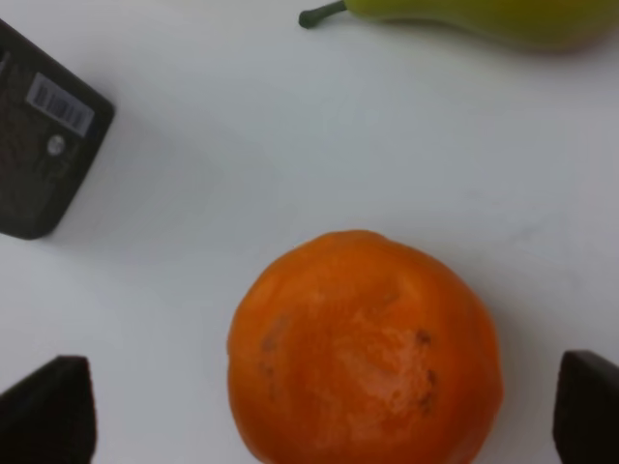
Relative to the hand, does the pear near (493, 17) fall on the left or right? right
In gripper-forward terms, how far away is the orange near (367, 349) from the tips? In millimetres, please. 17 mm
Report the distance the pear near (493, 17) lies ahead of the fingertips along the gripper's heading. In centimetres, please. 7.3 cm
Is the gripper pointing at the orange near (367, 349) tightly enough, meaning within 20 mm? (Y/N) Y
